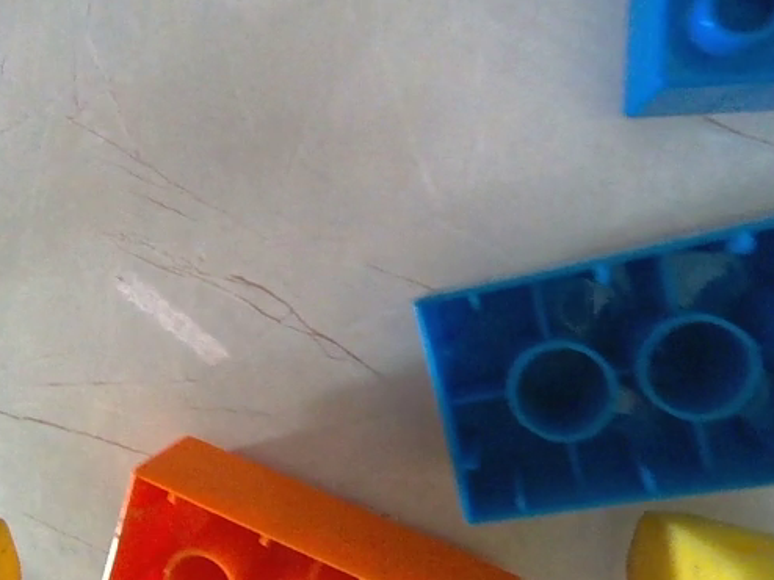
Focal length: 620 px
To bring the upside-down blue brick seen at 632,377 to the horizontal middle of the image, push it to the left.
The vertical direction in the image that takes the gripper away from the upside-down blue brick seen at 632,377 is down.
